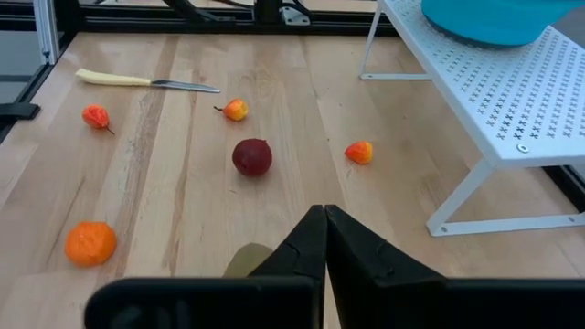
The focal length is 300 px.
**Question:** From this vantage point, how far off is the point at [18, 29]? I need it in cm. Round it. Leave out the unit.
**Answer:** 54

**Question:** From this vantage point, how far off is the point at [305, 123]? I need it in cm. Round it. Leave out the unit.
**Answer:** 44

**Question:** From this vantage point, how far off is the point at [203, 24]? I need it in cm. Round it. Leave out the unit.
**Answer:** 57

**Question:** From this vantage point, how far off is the point at [419, 207]? I need it in cm. Round it. Leave out the unit.
**Answer:** 36

**Question:** From this vantage point, how far off is the point at [10, 207]? I need it in cm. Round it. Leave out the unit.
**Answer:** 31

**Question:** From this vantage point, how far off is the point at [75, 29]? I need it in cm. Round it. Leave out the unit.
**Answer:** 55

**Question:** I'm checking: the point at [325, 213] further than 14 centimetres from the camera?
**Answer:** No

